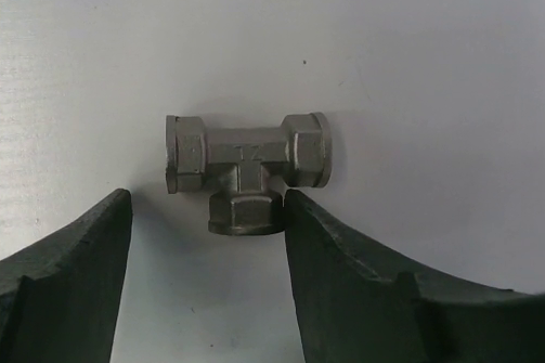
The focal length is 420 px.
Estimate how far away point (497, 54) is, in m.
0.17
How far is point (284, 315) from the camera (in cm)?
15.9
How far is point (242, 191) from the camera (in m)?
0.14
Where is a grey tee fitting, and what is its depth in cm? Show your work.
Location: (243, 160)
Edges: (166, 176), (329, 173)
Size in pixels = sqrt((329 - 166)^2 + (176 - 173)^2) = 163 px
Physical size ≈ 5.4 cm
Distance from the camera = focal length * physical size / size in pixels = 420 * 5.4 / 163 = 13.9 cm
